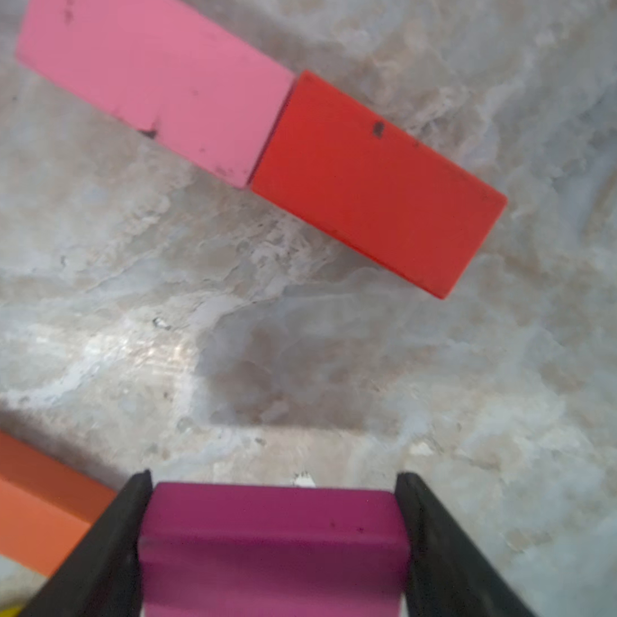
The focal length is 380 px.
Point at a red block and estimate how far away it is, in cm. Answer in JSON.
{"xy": [346, 170], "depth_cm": 9.7}
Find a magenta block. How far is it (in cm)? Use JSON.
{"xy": [241, 550], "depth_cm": 7.9}
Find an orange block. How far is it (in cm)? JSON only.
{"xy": [8, 498], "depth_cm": 12.3}
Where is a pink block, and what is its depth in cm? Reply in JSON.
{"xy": [113, 39], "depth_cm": 9.1}
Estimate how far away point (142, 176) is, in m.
0.112
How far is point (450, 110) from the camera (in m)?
0.108
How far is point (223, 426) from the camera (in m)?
0.133
